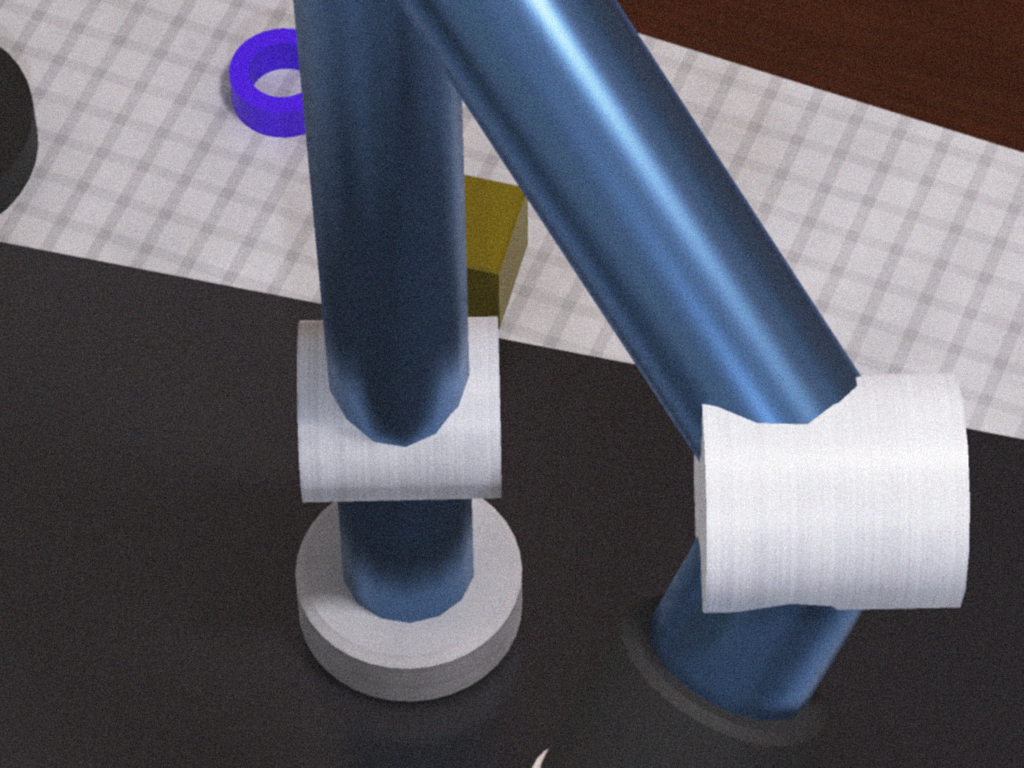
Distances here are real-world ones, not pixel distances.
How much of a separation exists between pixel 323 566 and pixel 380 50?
43.5 cm

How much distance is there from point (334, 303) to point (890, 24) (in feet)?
5.148

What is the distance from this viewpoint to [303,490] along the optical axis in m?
1.634

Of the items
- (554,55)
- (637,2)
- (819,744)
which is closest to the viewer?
(554,55)

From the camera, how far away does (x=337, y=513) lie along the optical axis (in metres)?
1.764

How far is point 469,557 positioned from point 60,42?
381mm

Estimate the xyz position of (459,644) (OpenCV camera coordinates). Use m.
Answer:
(-0.022, 0.108, 1.728)

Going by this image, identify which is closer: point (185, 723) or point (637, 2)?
point (185, 723)

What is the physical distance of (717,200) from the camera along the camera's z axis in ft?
4.128

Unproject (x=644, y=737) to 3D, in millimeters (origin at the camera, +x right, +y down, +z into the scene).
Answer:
(41, 110, 1295)

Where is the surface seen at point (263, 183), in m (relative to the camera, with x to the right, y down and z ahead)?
(-0.114, -0.092, 1.910)

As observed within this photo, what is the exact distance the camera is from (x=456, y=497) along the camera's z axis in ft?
5.397

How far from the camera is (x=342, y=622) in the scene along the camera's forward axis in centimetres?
173.4

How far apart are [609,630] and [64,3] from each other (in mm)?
431

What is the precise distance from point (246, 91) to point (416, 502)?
12.83 inches

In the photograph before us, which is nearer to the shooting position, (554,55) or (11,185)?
(554,55)

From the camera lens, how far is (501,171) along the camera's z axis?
1.913 meters

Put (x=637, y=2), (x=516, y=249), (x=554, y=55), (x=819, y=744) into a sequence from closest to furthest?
(x=554, y=55) < (x=819, y=744) < (x=516, y=249) < (x=637, y=2)

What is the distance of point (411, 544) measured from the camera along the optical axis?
1.684 meters

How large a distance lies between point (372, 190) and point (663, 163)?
211 mm

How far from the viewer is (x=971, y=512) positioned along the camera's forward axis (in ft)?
5.919

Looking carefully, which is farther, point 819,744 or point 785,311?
point 819,744

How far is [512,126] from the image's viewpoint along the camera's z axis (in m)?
1.257
